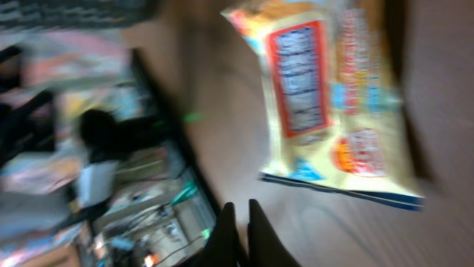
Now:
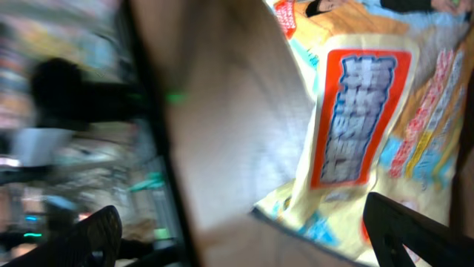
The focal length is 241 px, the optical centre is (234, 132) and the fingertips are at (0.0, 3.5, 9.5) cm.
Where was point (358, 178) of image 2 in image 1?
[323, 121]
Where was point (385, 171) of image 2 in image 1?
[343, 111]
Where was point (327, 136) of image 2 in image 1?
[284, 95]
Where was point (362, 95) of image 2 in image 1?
[297, 58]
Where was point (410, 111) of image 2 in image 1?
[338, 60]
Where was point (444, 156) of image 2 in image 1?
[386, 88]
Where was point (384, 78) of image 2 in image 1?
[309, 42]
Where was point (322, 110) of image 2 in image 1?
[273, 77]
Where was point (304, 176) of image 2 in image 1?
[278, 129]
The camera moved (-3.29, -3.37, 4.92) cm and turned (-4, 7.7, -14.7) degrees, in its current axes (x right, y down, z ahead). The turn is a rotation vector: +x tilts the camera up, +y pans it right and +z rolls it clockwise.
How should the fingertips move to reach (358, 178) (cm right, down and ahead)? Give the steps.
Same point in image 1: (323, 121)
Lens distortion: small
Without the rotation = (323, 121) rotated by (4, -7.7, 14.7) degrees = (290, 123)
Disparity in x = 290 - 358 = -68 px
Pixels from centre = 290 - 234 = 56 px
Depth = (focal length × move right - pixels from centre × move ahead) / disparity = (241 × (-3.29) - 56 × 4.92) / (-68) = (-792.89 - 275.52) / (-68) = -1068.41 / (-68) = 15.7 cm
Right of the camera = (x - centre x) × depth / focal length = (358 - 234) × 15.7 / 241 = 8.1 cm
Down from the camera = (y - centre y) × depth / focal length = (178 - 132) × 15.7 / 241 = 3.0 cm
From the fingertips = (right, down, depth) - fingertips = (8.1, 3.0, 15.7) - (0.0, 3.5, 9.5) = (8.1, -0.5, 6.2) cm
Is that point where the fingertips would close? no
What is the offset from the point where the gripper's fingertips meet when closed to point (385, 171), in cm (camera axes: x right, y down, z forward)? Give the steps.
Same point in image 1: (343, 111)
Lens distortion: small
Without the rotation = (343, 111) rotated by (4, -7.7, 14.7) degrees = (310, 119)
Disparity in x = 310 - 385 = -75 px
Pixels from centre = 310 - 234 = 76 px
Depth = (focal length × move right - pixels from centre × move ahead) / disparity = (241 × (-3.29) - 76 × 4.92) / (-75) = (-792.89 - 373.92) / (-75) = -1166.81 / (-75) = 15.6 cm
Right of the camera = (x - centre x) × depth / focal length = (385 - 234) × 15.6 / 241 = 9.8 cm
Down from the camera = (y - centre y) × depth / focal length = (171 - 132) × 15.6 / 241 = 2.5 cm
From the fingertips = (right, down, depth) - fingertips = (9.8, 2.5, 15.6) - (0.0, 3.5, 9.5) = (9.8, -1.0, 6.1) cm
Is that point where the fingertips would close? no
